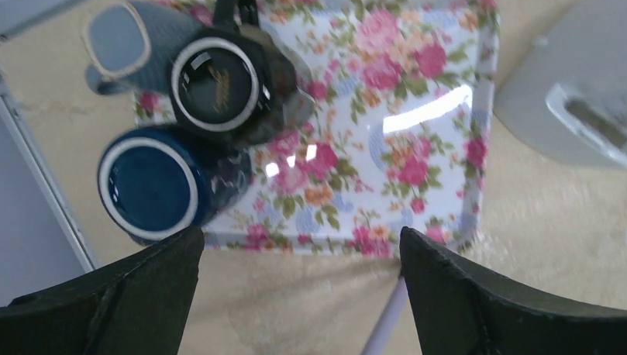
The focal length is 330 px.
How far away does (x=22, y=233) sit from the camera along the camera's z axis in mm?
337

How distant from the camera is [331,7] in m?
0.261

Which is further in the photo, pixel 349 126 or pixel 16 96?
pixel 16 96

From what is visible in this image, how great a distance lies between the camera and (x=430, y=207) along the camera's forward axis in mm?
290

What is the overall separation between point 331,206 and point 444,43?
16.4 centimetres

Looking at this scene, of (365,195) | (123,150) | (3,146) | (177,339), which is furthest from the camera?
(3,146)

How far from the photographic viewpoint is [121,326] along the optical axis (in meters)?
0.085

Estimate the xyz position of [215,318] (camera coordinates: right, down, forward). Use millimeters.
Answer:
(-102, 145, 344)

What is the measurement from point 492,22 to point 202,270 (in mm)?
334

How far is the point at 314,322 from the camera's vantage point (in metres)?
0.332

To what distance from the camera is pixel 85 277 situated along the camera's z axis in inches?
3.53

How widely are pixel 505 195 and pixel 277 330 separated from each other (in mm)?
253

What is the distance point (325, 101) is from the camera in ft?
0.921

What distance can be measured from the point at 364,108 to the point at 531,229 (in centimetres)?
18.1

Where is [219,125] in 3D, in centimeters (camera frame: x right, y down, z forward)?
(-5.0, -2.8, 17.9)

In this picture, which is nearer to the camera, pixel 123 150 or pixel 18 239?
pixel 123 150

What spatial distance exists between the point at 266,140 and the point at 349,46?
116 millimetres

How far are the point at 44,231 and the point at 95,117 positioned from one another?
0.485 ft

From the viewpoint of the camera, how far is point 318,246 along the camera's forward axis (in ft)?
0.984

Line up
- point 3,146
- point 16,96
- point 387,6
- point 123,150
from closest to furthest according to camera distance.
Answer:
point 123,150
point 387,6
point 16,96
point 3,146

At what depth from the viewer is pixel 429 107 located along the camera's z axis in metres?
0.273

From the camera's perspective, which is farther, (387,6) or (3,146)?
(3,146)

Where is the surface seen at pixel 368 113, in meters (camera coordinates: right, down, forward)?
(0.046, -0.054, 0.279)
